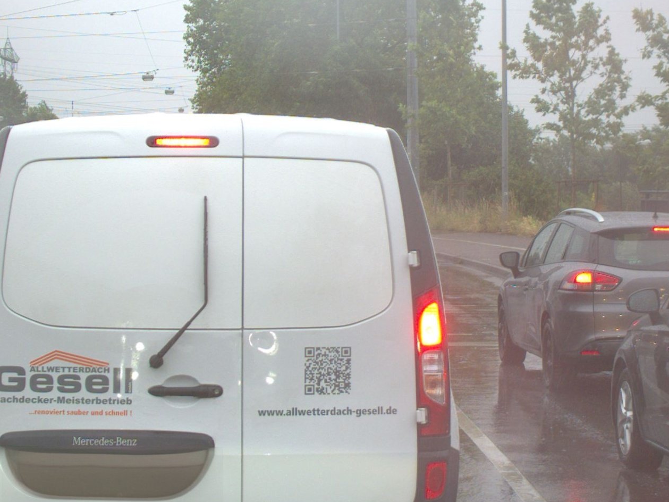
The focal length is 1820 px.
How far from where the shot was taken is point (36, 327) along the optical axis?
5.77m

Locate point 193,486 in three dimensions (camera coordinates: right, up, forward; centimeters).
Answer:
(-44, -74, 576)

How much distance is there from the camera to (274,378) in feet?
19.0

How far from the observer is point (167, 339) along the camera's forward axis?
575 centimetres

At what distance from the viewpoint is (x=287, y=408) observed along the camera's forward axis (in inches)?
227

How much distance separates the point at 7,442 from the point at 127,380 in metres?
0.43

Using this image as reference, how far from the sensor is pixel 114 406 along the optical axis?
5.75 m

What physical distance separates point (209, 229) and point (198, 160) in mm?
571

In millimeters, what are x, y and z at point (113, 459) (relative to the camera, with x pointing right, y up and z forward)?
(-696, -652, 5744)

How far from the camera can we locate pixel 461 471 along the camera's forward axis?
5765 mm

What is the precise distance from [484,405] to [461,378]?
0.39ft

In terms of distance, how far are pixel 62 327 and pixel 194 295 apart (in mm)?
431

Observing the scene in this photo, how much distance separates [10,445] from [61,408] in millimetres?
198

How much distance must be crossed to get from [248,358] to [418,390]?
556 mm

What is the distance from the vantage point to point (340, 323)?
5.78m

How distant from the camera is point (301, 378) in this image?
5.80 meters

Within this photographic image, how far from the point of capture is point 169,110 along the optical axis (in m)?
5.77

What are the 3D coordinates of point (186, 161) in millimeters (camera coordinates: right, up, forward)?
(-514, 310, 6319)
